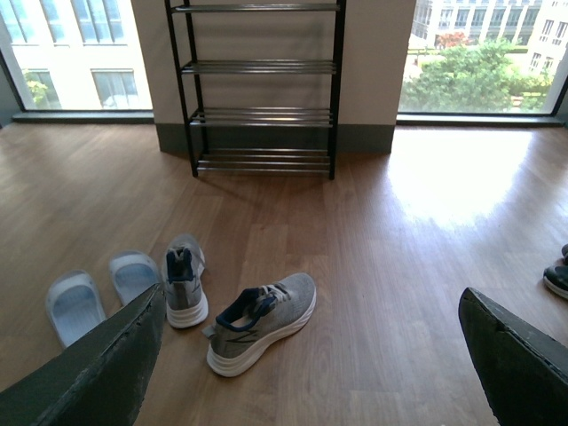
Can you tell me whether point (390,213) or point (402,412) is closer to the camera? Point (402,412)
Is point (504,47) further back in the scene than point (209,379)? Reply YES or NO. YES
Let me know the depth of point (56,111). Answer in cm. 184.4cm
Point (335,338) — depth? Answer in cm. 68.8cm
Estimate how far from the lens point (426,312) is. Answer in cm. 73.8cm
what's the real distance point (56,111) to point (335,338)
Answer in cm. 191.2cm
